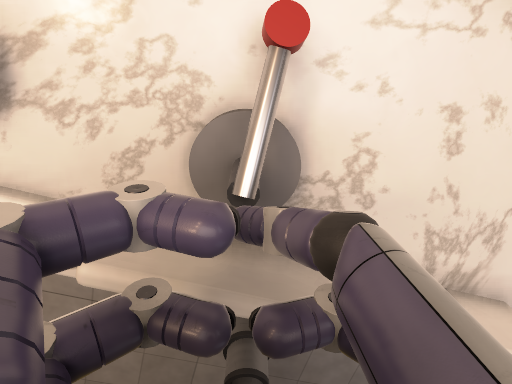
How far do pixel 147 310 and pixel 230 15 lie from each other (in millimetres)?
242

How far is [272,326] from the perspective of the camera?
142mm

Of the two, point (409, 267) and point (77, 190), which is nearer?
point (409, 267)

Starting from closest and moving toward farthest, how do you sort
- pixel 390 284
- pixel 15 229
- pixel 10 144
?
1. pixel 390 284
2. pixel 15 229
3. pixel 10 144

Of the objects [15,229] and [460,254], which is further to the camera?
[460,254]

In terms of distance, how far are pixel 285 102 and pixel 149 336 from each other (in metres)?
0.225

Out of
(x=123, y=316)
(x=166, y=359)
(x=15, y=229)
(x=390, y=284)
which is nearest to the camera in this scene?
(x=390, y=284)

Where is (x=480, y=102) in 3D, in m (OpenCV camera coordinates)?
(0.219, -0.087, 0.285)

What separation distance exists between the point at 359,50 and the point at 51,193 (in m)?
0.344

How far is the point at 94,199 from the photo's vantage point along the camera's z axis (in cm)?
11.9

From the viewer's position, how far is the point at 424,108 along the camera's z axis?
0.286 metres

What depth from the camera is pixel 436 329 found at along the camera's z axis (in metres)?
0.063

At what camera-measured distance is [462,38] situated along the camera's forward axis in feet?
0.864

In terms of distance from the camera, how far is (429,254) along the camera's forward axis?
1.148 feet

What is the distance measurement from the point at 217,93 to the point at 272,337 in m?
0.219

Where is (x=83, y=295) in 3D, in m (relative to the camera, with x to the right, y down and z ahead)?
(-0.862, 0.517, 1.457)

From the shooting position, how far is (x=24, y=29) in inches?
10.09

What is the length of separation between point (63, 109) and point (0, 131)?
70 mm

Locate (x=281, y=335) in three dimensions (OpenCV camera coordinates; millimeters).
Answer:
(12, 69, 140)

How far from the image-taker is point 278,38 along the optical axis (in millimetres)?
211

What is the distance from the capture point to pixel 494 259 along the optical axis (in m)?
0.354

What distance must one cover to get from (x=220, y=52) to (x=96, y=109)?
0.132 meters

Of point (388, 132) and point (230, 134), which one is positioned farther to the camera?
point (388, 132)
